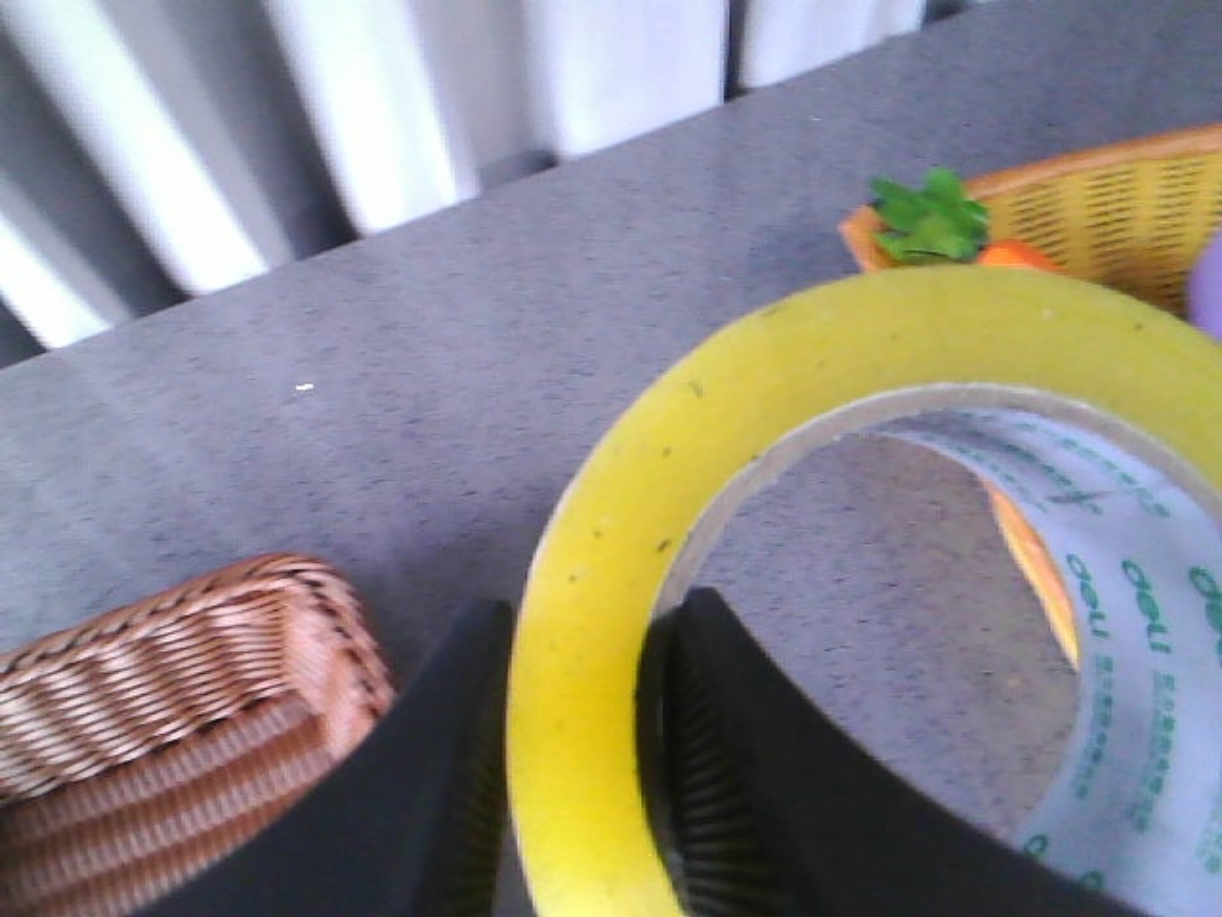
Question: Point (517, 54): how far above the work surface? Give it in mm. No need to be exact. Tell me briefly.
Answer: It's 66mm up.

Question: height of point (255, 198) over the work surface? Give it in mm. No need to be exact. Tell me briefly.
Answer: Its height is 46mm.

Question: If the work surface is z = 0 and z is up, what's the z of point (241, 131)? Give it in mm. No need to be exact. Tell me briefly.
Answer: Its height is 82mm.

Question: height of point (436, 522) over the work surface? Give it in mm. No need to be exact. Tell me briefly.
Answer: Its height is 0mm.

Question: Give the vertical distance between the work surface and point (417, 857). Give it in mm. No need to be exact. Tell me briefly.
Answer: Its height is 334mm.

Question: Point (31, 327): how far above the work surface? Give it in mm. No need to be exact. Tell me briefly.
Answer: It's 25mm up.

